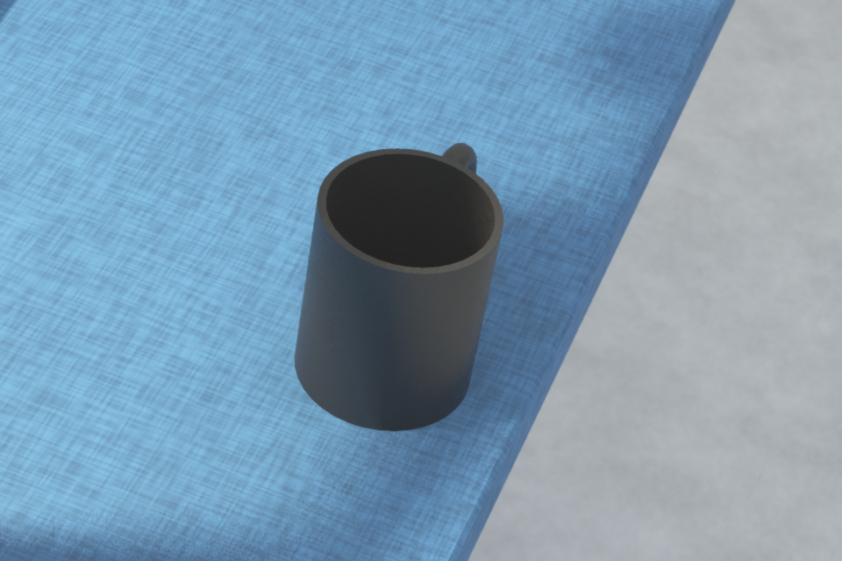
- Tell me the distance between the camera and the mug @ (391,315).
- roughly 0.854 m
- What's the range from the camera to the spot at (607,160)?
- roughly 1.021 m
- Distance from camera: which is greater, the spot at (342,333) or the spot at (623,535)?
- the spot at (623,535)
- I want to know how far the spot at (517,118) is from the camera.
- roughly 1.034 m
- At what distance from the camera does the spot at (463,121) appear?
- roughly 1.027 m
